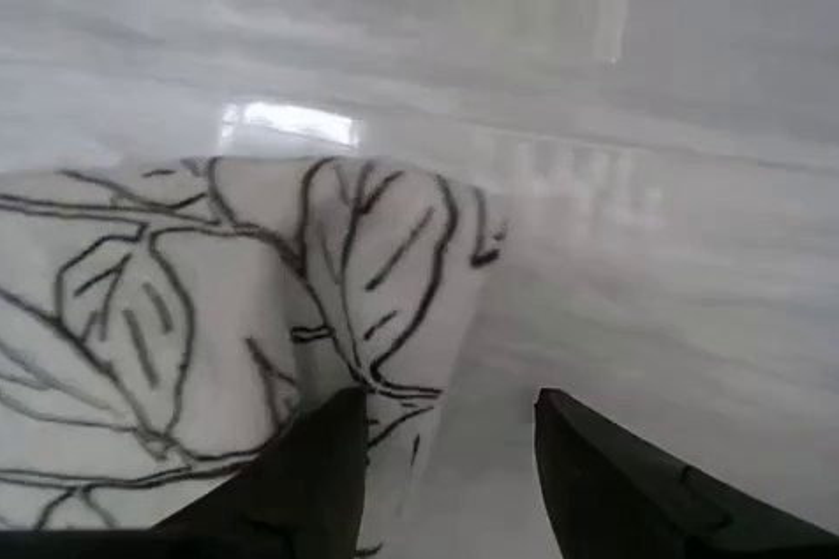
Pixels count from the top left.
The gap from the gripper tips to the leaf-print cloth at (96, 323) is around 6.8 centimeters.
